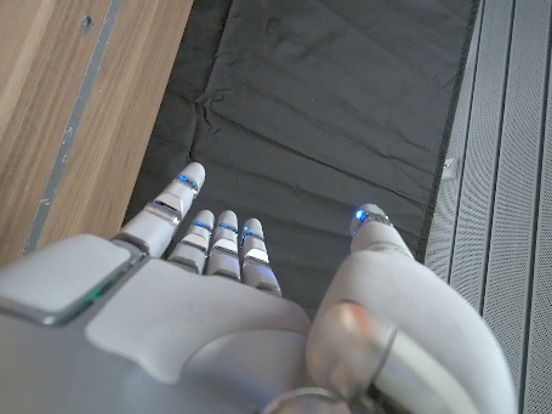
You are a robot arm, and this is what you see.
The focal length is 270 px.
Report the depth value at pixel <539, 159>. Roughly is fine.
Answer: 1297 mm
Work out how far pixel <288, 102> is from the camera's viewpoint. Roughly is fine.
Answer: 733 mm
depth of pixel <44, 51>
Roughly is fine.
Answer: 190 mm
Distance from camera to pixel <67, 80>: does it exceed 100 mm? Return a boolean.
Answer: true
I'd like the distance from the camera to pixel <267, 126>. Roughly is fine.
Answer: 706 mm
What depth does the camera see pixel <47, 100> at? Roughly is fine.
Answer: 207 mm
